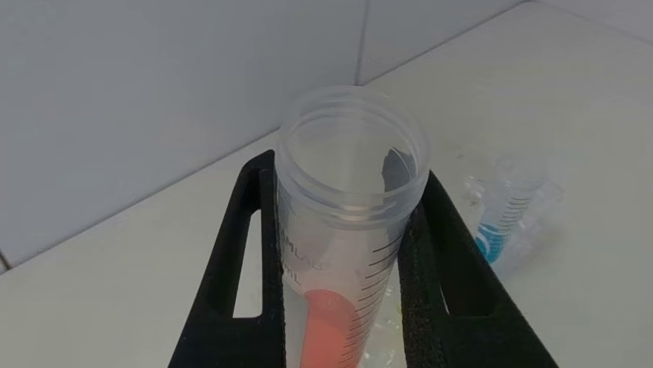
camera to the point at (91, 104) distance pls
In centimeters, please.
34 centimeters
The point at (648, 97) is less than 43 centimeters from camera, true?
no
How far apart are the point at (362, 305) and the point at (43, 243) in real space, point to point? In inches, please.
14 inches
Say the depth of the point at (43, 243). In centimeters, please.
38 centimeters
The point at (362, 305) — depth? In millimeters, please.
126 millimeters
